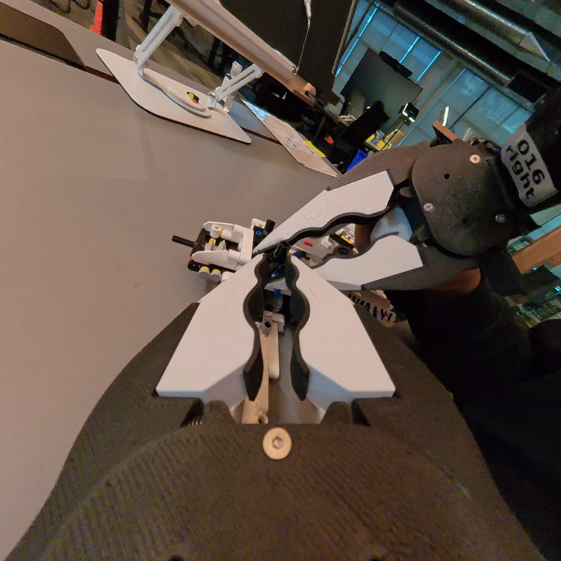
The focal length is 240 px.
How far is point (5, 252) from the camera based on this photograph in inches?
5.38

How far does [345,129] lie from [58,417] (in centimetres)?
259.4

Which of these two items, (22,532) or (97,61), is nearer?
(22,532)

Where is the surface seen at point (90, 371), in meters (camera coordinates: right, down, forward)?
(-0.098, 0.047, 0.125)

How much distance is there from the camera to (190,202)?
25.9 centimetres

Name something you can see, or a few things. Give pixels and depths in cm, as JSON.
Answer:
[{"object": "white-and-black toy brick model", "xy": [224, 246], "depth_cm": 17.2}, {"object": "grey table", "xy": [88, 195], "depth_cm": 19.2}]

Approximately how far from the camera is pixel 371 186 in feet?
0.508

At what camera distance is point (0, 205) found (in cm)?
15.1

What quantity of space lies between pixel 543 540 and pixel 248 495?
274mm

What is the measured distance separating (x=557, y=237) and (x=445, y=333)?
9.443 ft

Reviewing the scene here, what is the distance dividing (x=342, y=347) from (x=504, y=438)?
0.281 metres

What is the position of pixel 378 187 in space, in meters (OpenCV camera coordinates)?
(0.063, -0.060, 0.154)

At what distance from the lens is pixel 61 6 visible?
172.9 cm

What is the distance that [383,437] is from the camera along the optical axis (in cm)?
5.1

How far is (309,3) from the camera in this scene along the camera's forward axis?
361 millimetres

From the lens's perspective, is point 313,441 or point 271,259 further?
point 271,259

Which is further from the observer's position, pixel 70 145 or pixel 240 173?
pixel 240 173

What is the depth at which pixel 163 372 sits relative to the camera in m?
0.069
